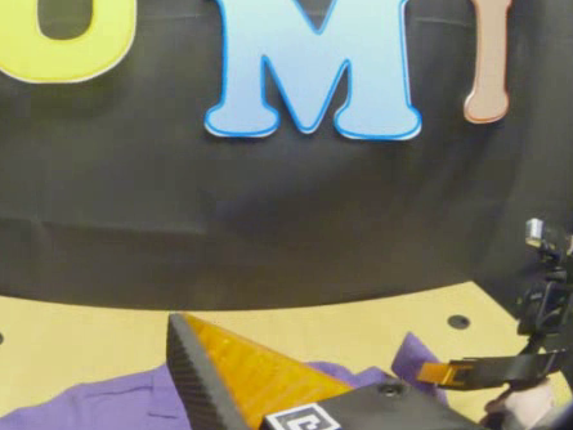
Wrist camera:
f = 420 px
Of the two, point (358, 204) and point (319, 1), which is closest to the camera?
point (319, 1)
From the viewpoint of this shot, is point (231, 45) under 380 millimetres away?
no
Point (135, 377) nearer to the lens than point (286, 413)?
no
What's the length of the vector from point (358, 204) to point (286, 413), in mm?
around 785 millimetres
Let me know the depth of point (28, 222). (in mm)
around 730 millimetres
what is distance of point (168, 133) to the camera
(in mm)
around 731 millimetres
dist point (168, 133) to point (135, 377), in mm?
around 505 millimetres
